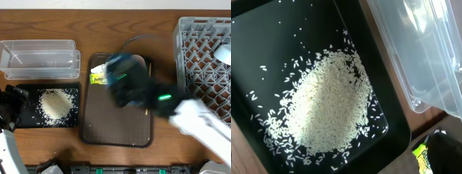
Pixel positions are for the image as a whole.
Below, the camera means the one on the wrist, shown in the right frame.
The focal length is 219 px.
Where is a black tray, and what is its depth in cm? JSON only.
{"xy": [252, 41], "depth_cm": 25.2}
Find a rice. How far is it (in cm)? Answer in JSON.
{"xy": [325, 104], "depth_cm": 29.4}
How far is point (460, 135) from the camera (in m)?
0.40
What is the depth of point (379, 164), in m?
0.32
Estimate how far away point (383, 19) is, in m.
0.31
